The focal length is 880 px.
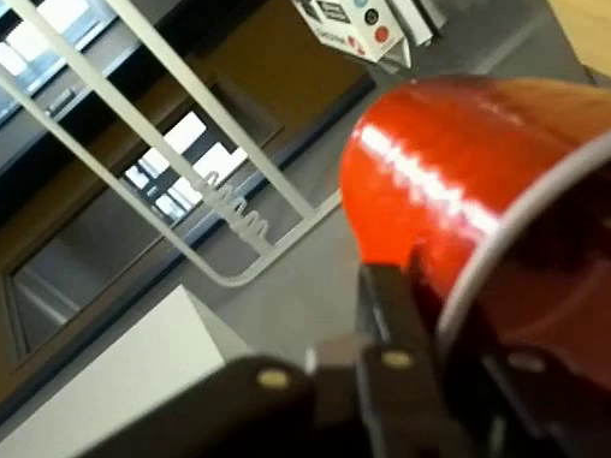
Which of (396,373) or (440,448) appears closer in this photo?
(440,448)

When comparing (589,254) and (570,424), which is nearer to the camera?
(570,424)

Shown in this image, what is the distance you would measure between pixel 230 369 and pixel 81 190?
11.428 ft

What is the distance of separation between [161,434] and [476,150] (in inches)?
3.32

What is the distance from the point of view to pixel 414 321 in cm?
14.3

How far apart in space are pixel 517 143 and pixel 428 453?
0.236 feet

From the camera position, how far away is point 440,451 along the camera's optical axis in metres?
0.100

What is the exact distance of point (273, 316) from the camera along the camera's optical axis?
2368 millimetres

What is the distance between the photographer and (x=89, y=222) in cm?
335.4

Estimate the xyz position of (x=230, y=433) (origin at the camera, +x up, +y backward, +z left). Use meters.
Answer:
(-0.025, -0.108, 0.009)

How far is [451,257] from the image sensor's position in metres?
0.150

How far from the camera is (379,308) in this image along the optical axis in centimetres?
14.7

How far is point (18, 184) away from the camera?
11.574ft

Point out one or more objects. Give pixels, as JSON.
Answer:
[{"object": "cup", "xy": [438, 166]}, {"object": "white rack", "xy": [83, 82]}]

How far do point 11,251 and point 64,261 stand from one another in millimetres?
253

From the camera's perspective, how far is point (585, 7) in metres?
0.712

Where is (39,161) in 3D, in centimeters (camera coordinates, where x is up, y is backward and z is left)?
(27.8, -356.7, 110.1)

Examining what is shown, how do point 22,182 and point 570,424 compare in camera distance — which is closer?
point 570,424
